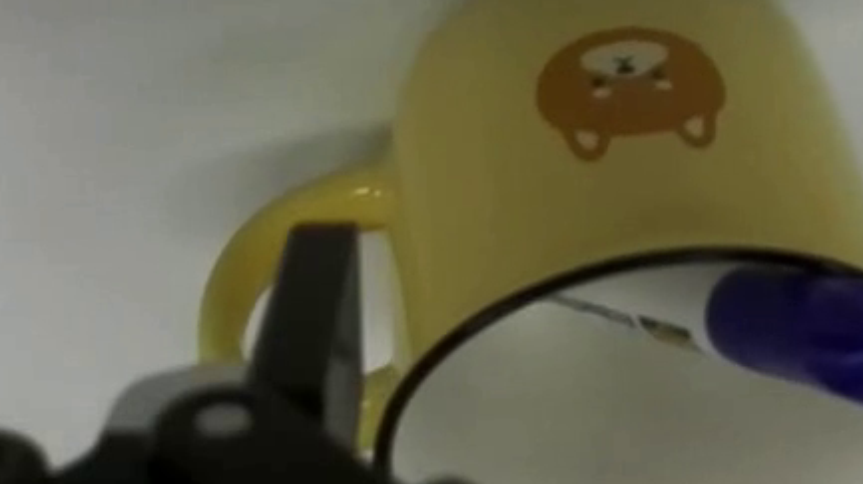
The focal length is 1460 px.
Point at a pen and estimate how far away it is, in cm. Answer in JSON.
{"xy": [824, 335], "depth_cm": 19.3}
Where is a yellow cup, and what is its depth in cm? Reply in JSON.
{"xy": [628, 176], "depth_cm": 21.9}
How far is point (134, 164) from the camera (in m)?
0.30
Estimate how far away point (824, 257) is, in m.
0.21
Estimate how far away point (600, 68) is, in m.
0.24
